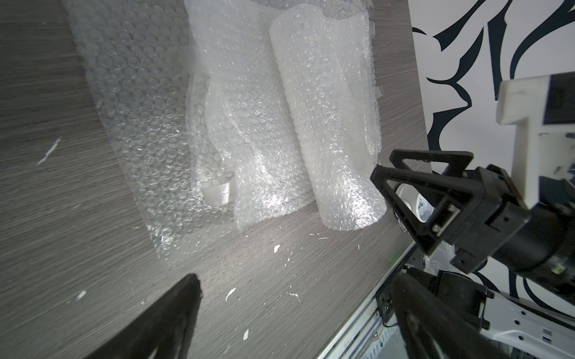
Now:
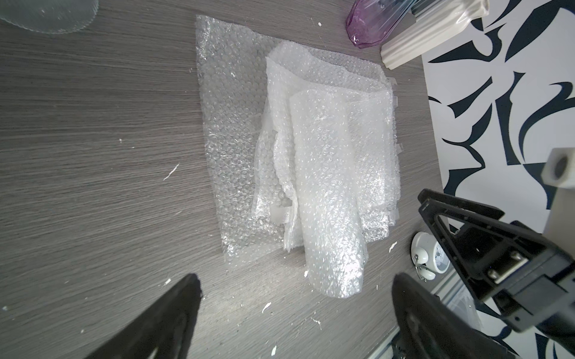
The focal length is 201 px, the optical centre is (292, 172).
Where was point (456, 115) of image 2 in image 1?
[443, 47]
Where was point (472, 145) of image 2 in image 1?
[458, 82]
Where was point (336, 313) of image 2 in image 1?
[315, 282]
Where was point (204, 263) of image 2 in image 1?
[133, 263]
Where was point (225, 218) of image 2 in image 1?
[151, 204]
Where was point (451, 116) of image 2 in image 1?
[437, 49]
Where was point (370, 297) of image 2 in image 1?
[351, 258]
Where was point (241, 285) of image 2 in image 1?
hidden
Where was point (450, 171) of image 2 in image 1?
[434, 115]
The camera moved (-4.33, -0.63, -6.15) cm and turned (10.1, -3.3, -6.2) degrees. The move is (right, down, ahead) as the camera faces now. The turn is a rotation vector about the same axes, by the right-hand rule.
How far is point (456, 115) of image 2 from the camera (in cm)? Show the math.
Same point in image 1: (443, 47)
Lens distortion: small, but non-square pixels can throw off triangulation
Depth by eye ≈ 60.3 cm
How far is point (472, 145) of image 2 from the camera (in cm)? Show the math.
Same point in image 1: (458, 82)
Lens distortion: small
Corrected for the turn = (458, 82) rotated by (-10.1, 3.3, 6.2) degrees = (476, 137)
Parallax in y = 137 - 145 = -8 px, too small to triangulate
Depth by eye ≈ 58.6 cm
